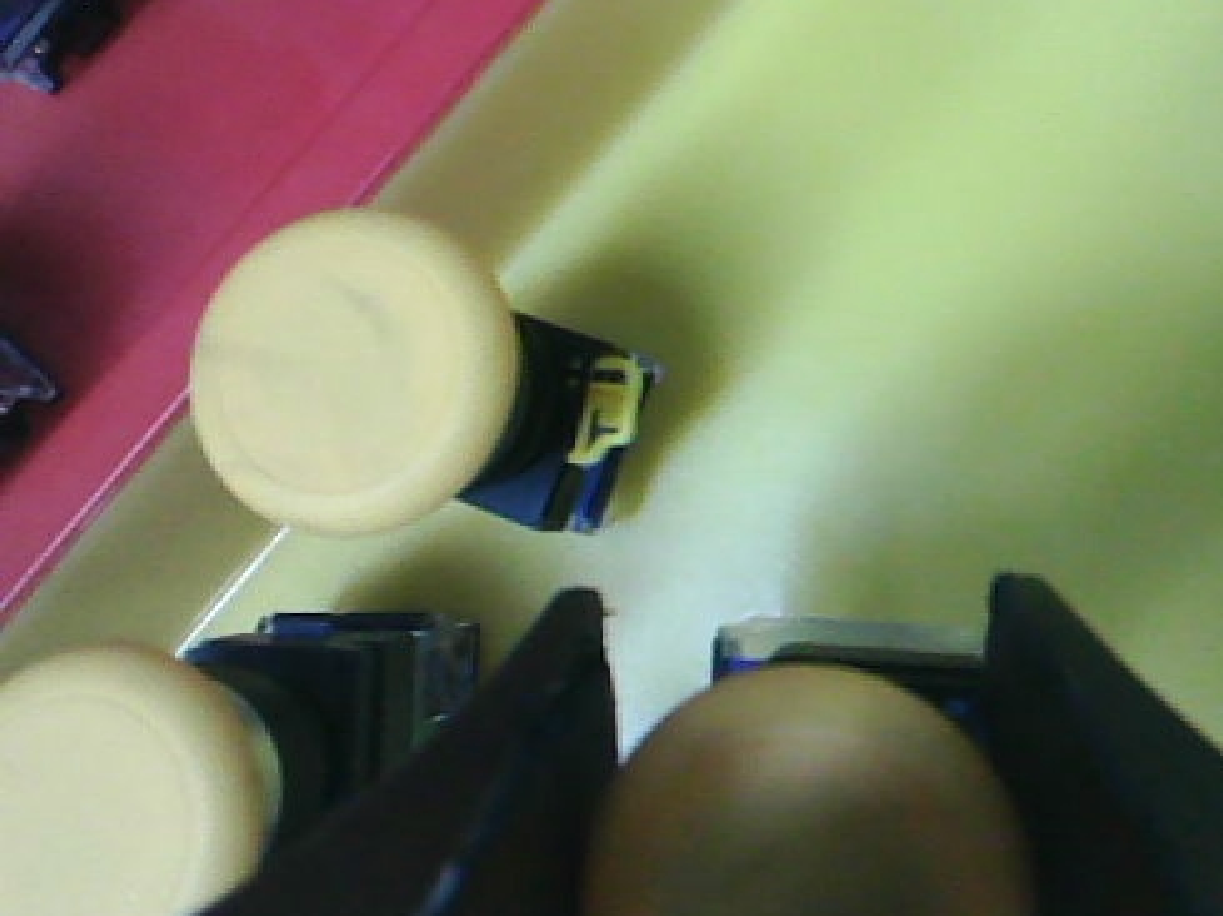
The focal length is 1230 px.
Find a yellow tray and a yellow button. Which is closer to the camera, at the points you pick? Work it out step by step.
Yellow tray: pixel (1076, 166), depth: about 21.3 cm
Yellow button: pixel (353, 374), depth: about 14.2 cm
Depths: 14.2 < 21.3
Closer: yellow button
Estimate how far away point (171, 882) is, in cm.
13.4
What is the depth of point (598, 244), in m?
0.222
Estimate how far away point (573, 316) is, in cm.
22.0
